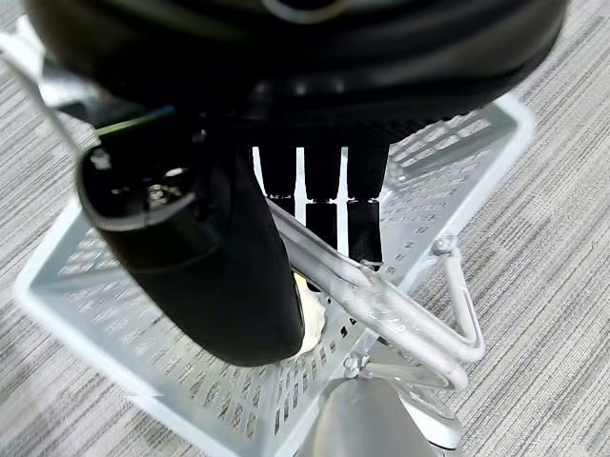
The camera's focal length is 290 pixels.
Input: Work out which of the spot at (504, 424) and the spot at (35, 409) is closer to the camera.
Output: the spot at (504, 424)
Input: which one closer to camera, the spot at (514, 430) or the spot at (499, 28)?
Output: the spot at (499, 28)
Input: Work out how much farther the spot at (192, 416) lies from the camera than the spot at (401, 113) does.
Output: 17.8 cm
Input: The spot at (361, 267) — depth?
Output: 11.8 cm
Input: For the log: distance between the spot at (514, 430) and the spot at (401, 113)?
Output: 67.5 cm
